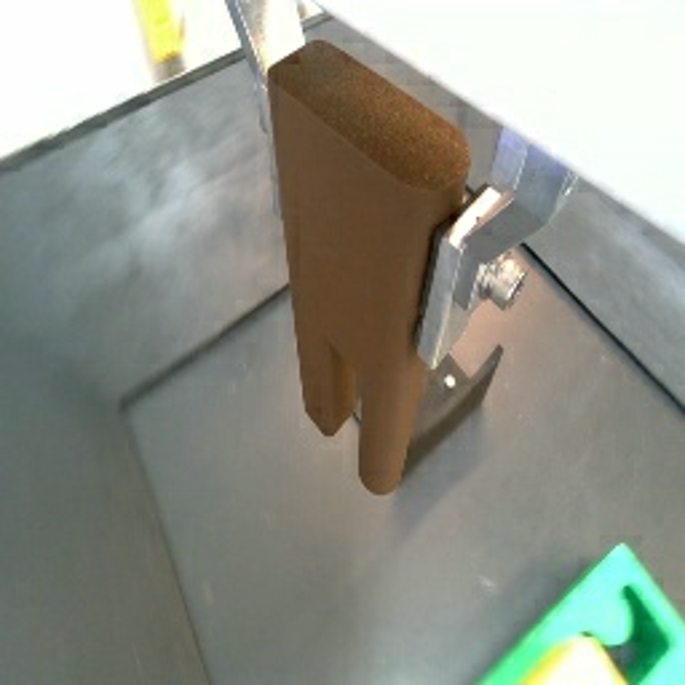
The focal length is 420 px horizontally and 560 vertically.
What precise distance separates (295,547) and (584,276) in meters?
0.41

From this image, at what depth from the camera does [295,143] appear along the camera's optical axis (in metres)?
0.13

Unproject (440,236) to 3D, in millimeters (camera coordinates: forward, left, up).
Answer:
(113, -28, 22)

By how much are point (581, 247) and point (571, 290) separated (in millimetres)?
40

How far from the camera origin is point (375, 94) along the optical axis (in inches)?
4.79

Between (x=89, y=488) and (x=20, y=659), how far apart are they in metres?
0.12

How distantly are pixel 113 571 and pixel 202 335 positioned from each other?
0.679 feet

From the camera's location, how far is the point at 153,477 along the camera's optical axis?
421 mm

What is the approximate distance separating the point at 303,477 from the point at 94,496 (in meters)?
0.19

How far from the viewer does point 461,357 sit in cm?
47.7

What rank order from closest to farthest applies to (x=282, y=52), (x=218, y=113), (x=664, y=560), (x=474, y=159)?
(x=282, y=52)
(x=664, y=560)
(x=218, y=113)
(x=474, y=159)

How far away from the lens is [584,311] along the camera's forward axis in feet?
1.65

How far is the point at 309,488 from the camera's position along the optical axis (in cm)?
41.3

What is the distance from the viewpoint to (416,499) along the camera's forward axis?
407mm

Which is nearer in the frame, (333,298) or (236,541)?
(333,298)

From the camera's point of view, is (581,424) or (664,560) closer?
(664,560)

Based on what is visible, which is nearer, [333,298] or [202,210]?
[333,298]

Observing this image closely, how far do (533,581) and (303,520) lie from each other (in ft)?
0.70

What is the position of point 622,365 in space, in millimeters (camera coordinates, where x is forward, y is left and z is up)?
(468, -324, -17)

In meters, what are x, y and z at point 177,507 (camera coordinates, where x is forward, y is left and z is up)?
(0.408, 0.153, -0.118)

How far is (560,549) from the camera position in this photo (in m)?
0.38

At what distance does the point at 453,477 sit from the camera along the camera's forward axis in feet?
1.36

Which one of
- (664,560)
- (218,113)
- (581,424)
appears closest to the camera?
(664,560)
